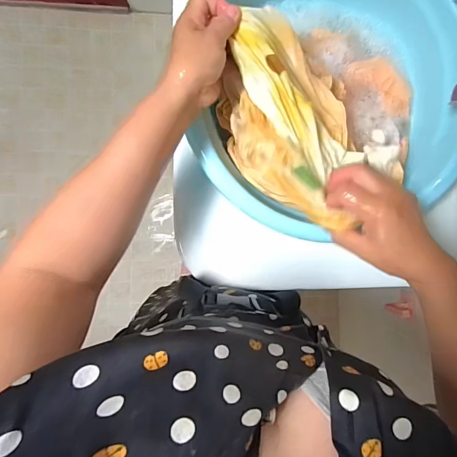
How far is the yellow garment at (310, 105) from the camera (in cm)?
41.1
